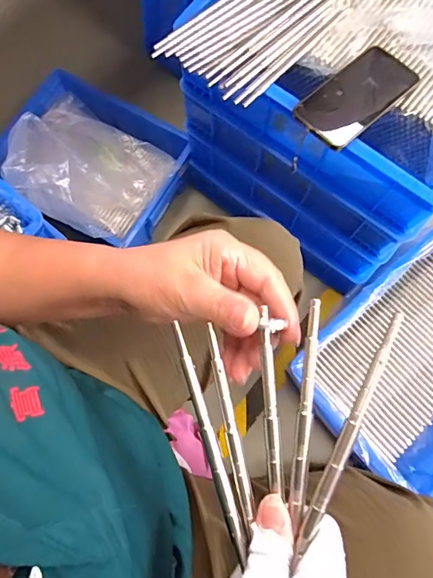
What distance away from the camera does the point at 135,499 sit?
0.290m

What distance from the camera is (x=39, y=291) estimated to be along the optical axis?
32.7 cm

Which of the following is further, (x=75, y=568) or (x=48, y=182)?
(x=48, y=182)

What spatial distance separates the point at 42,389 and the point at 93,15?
1.123m

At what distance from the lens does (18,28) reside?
1.098 m

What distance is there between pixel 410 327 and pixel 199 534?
0.562 meters

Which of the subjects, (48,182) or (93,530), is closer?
(93,530)

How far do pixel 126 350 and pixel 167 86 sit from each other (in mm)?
797

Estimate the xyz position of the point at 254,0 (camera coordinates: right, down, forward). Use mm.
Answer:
(47, -372, 571)

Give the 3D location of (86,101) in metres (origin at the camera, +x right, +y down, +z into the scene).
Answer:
(-0.260, -0.373, 0.868)

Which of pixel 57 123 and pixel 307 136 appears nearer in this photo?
pixel 307 136

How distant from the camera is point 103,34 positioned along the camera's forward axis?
3.516 ft

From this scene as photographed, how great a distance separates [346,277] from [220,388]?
1.946 ft

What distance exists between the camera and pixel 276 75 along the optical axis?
0.541 meters

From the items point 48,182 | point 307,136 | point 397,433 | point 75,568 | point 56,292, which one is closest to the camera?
point 75,568

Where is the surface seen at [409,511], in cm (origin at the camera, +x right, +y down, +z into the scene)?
(16.7, 19.3, 40.4)

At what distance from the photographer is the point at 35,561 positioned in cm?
18.2

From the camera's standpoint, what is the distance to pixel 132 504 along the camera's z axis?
280mm

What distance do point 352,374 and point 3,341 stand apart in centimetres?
68.0

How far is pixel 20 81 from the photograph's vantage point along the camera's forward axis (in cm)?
110.2

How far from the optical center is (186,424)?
0.621 m

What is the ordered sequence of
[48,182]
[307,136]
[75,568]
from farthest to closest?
[48,182], [307,136], [75,568]

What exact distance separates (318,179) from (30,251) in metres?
0.436
